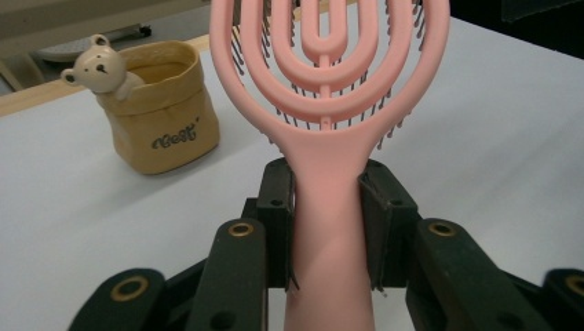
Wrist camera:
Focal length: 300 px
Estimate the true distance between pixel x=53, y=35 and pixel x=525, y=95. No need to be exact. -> The actual distance between pixel x=53, y=35 and pixel x=525, y=95 is close to 1453 millimeters.
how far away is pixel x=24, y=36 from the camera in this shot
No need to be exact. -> The depth of pixel x=24, y=36 is 1061 millimeters.
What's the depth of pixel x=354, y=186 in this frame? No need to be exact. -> The camera's distance to pixel x=354, y=186 comes out to 79 millimeters.
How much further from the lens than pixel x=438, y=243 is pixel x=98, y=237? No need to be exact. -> How much farther pixel x=98, y=237 is than pixel x=438, y=243 from the camera: 150 millimeters.
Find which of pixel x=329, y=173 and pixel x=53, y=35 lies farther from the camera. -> Between pixel x=53, y=35 and pixel x=329, y=173, the one that lies farther from the camera is pixel x=53, y=35.
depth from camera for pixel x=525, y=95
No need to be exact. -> Looking through the camera, pixel x=525, y=95 is about 297 millimeters away.
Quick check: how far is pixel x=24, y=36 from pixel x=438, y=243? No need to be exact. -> The estimated distance from pixel x=438, y=243 to pixel x=24, y=36 is 1483 millimeters.
